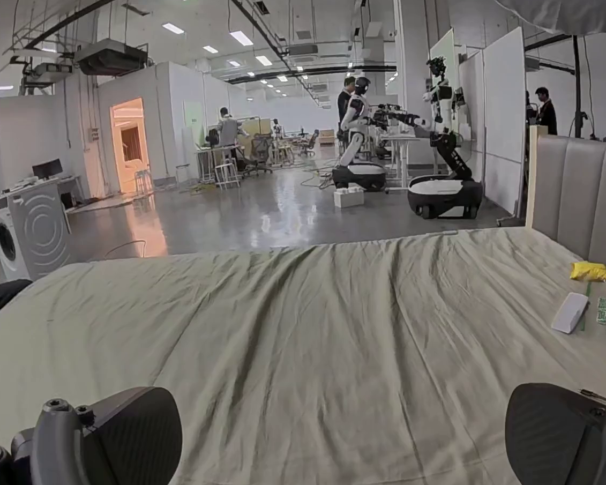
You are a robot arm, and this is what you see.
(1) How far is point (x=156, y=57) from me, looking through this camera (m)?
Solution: 6.089
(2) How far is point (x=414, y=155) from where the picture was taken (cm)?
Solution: 463.3
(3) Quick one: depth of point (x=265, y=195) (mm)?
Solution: 4622
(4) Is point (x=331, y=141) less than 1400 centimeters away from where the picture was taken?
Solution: yes
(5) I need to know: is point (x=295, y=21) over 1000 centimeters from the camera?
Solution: no
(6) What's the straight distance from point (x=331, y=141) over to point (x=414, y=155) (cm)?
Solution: 237.1
